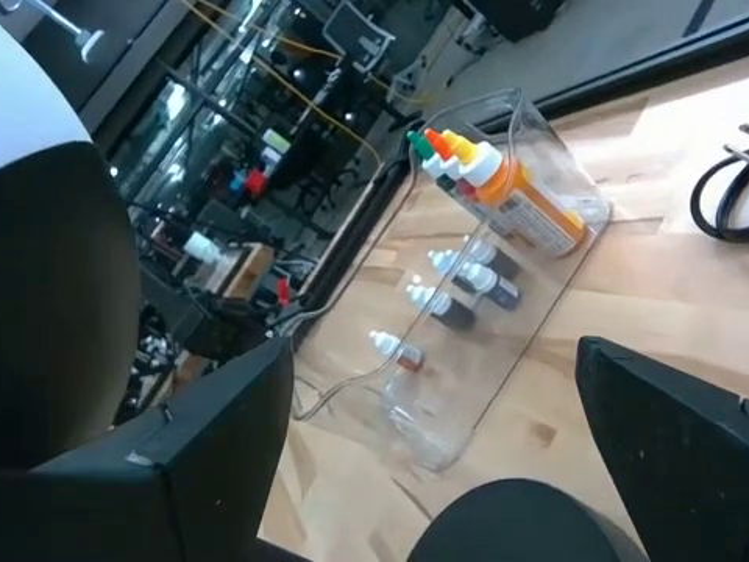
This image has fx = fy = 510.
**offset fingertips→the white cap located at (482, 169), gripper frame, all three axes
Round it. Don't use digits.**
five centimetres to the right, zero centimetres up, twenty-six centimetres forward

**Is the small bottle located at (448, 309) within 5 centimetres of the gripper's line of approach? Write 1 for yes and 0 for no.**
0

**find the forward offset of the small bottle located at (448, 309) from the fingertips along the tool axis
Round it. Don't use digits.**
twenty-six centimetres

